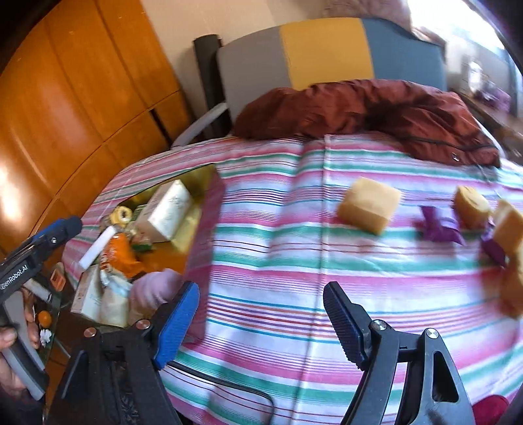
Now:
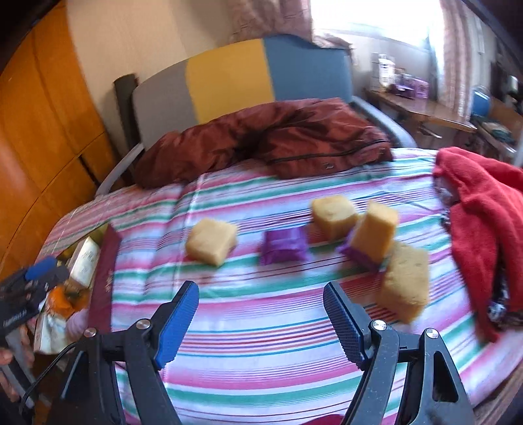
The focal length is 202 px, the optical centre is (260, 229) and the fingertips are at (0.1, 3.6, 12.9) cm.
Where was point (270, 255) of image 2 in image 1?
[434, 231]
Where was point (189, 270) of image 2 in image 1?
[341, 234]
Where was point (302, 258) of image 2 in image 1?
[458, 240]
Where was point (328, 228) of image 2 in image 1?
[474, 216]
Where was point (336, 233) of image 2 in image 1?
[478, 224]
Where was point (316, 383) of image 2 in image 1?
[478, 364]
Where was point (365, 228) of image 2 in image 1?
[508, 222]
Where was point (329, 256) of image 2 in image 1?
[470, 245]
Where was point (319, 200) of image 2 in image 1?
[462, 188]
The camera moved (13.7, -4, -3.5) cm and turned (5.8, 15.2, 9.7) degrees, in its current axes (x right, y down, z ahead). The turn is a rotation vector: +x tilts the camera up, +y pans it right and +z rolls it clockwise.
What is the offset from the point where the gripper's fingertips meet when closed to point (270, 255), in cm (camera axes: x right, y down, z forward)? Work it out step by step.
In image 1: (434, 231)
Lens distortion: too large to triangulate
Depth ~ 25.0 cm
Right of the camera = (x - centre x) * depth / focal length = (270 - 260) * 25.0 / 202 = 1.2 cm
Down from the camera = (y - centre y) * depth / focal length = (255 - 229) * 25.0 / 202 = 3.2 cm
Offset = (right, down, depth) - fingertips = (1.2, 3.2, 25.0) - (0.1, 3.6, 12.9) = (1.1, -0.4, 12.1) cm
Between the fingers? no
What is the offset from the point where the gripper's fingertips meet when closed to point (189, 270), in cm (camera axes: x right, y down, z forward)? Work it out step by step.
In image 1: (341, 234)
Lens distortion: too large to triangulate
Depth ~ 27.2 cm
Right of the camera ~ -10.2 cm
Down from the camera ~ 5.9 cm
Offset = (right, down, depth) - fingertips = (-10.2, 5.9, 27.2) - (0.1, 3.6, 12.9) = (-10.3, 2.3, 14.3) cm
Between the fingers? no
